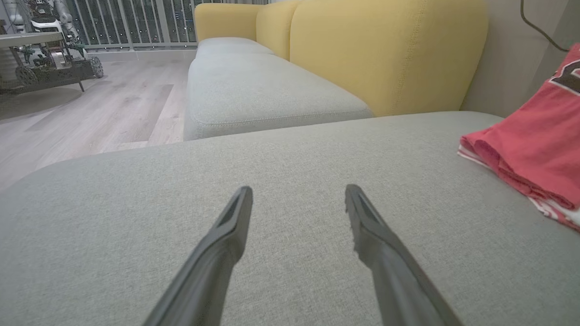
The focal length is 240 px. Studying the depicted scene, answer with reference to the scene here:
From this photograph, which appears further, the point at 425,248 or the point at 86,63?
the point at 86,63

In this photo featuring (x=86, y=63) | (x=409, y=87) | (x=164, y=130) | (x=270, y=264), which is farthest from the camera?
(x=86, y=63)

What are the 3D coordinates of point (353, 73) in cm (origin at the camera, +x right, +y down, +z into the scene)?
(23.7, -33.6, 87.8)

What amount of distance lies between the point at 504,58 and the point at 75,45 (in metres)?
3.205

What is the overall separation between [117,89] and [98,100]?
0.287 m

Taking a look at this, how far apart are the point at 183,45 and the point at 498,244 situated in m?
4.090

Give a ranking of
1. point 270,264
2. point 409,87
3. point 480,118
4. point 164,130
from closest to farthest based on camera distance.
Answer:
point 270,264
point 480,118
point 409,87
point 164,130

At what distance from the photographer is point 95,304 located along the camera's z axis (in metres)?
0.169

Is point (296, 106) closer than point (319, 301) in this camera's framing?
No

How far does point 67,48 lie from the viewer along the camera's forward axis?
2.152m

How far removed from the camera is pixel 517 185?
0.298 m

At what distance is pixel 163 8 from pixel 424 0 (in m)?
3.688

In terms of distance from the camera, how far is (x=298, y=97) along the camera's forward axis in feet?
2.306

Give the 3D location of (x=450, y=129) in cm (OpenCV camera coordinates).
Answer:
(32.7, -7.0, 46.6)

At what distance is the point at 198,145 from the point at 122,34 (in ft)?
12.808

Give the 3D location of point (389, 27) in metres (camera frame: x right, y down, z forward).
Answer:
(0.293, -0.401, 0.687)

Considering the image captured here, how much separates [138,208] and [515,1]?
3.265ft

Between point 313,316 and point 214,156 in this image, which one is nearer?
point 313,316

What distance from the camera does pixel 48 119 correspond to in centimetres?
145.0

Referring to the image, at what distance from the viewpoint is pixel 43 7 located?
1.942 m

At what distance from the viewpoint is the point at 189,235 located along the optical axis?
22.4 centimetres

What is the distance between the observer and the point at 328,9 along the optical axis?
1.055 m

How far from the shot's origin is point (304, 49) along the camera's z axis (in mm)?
1347
